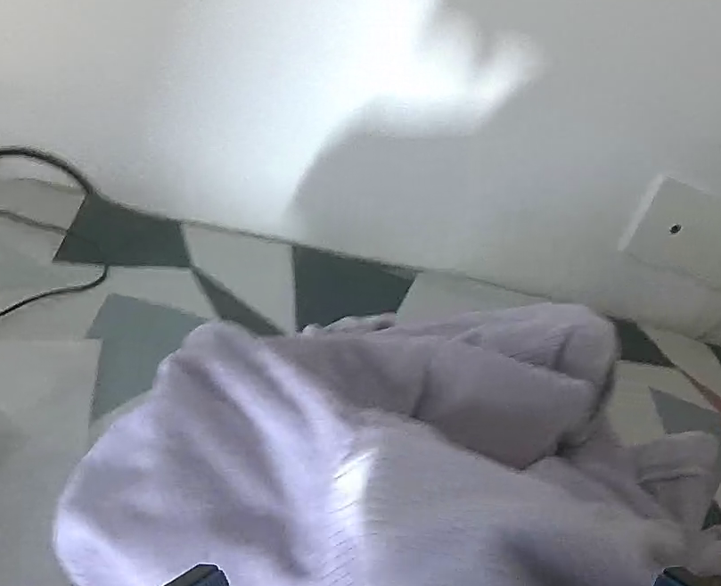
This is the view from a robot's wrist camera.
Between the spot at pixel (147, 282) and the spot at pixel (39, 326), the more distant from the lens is the spot at pixel (147, 282).
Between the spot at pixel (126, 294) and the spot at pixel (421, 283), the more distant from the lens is the spot at pixel (421, 283).
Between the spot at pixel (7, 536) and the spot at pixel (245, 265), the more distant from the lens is the spot at pixel (245, 265).
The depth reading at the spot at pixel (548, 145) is 533 mm.
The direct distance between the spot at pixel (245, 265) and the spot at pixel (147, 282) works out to 80 mm.
